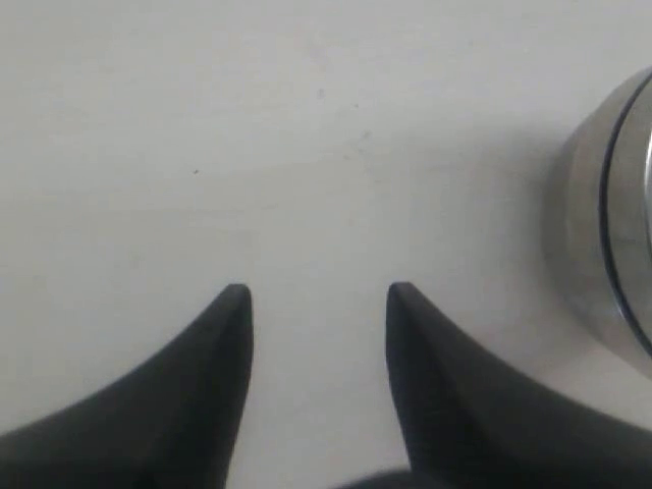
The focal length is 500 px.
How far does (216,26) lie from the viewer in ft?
0.75

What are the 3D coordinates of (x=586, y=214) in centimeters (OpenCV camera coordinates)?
(8.6, -0.2, 16.5)

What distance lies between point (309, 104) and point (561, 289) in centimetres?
15.0

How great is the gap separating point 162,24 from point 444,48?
0.13 meters

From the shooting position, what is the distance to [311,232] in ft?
0.73

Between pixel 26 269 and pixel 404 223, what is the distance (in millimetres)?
158

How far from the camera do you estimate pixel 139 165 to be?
0.695ft

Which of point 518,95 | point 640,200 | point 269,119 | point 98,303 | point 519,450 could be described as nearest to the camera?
point 519,450

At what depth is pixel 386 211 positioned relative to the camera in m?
0.23

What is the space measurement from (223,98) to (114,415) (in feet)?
0.57

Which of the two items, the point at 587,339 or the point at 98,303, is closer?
the point at 98,303

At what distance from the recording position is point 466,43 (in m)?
0.25

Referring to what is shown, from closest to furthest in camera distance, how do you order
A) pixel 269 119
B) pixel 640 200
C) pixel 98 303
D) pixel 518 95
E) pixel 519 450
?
pixel 519 450 → pixel 640 200 → pixel 98 303 → pixel 269 119 → pixel 518 95

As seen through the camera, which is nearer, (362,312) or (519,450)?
(519,450)

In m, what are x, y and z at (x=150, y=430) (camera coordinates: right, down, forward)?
(-0.023, 0.028, 0.067)

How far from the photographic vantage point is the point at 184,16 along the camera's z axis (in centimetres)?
22.5

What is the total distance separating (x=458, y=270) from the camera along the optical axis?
23.5 centimetres

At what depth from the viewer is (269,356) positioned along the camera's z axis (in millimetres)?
212

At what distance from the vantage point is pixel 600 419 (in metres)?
0.07

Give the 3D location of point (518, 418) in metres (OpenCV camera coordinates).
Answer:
(0.027, 0.027, 0.071)

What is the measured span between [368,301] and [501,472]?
162mm

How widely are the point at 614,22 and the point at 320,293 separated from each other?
218 mm

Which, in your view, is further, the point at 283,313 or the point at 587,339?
the point at 587,339
